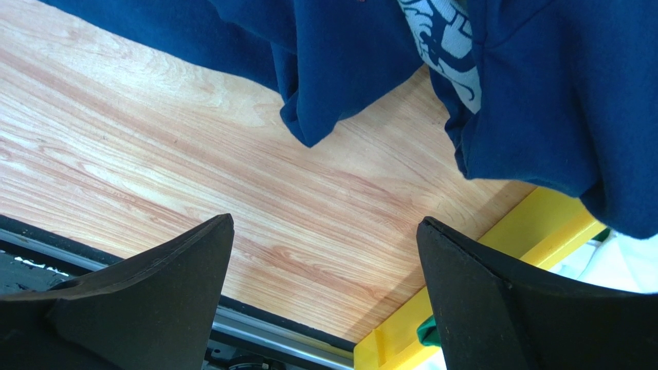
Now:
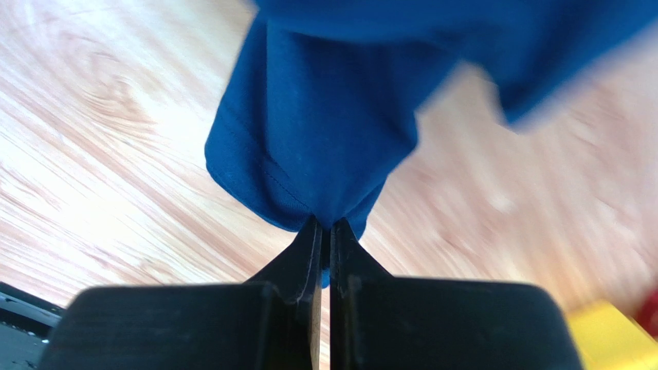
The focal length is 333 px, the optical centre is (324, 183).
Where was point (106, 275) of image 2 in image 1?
[18, 167]
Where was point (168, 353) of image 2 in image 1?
on the gripper
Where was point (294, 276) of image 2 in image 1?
on the gripper
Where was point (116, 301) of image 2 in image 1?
on the gripper
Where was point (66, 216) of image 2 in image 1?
out of view
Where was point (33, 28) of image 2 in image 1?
out of view
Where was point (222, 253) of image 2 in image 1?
[101, 110]
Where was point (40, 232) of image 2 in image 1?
out of view
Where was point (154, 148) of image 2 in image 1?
out of view
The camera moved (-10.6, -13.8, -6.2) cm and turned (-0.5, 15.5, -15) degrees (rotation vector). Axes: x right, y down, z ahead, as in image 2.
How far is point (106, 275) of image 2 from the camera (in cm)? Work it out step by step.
In image 1: (18, 167)
Lens distortion: small
Without the rotation = (18, 167) rotated by (0.5, -15.5, 15) degrees = (-186, 34)
Shift in x = -186 - 106 = -292 px
Pixels from centre = -186 - 324 = -510 px
Depth = (focal length * move right - pixels from centre * move ahead) / shift = (333 * (-10.6) - (-510) * (-6.2)) / (-292) = (-3529.8 - 3162) / (-292) = -6691.8 / (-292) = 22.9 cm
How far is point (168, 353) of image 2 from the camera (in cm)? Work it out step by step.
In image 1: it moves with the camera, so can't triangulate
Depth ≈ 3.0 cm
